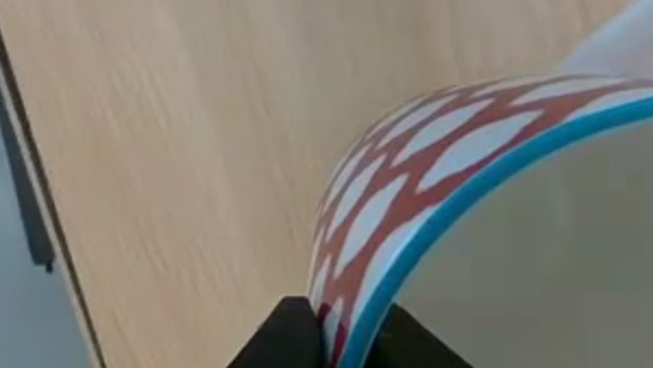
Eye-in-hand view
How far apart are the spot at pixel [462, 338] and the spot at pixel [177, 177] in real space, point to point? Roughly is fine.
115 millimeters
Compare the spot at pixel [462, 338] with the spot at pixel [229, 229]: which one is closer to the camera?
the spot at pixel [462, 338]
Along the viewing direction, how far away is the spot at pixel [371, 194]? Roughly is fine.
115 millimeters
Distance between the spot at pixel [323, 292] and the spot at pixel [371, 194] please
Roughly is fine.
20 millimeters
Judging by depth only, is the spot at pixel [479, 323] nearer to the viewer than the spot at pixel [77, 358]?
yes
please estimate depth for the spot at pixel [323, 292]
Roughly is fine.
104 millimeters
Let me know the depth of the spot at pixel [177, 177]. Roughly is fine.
218 millimeters
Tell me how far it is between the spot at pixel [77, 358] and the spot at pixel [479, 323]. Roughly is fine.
1298 millimeters
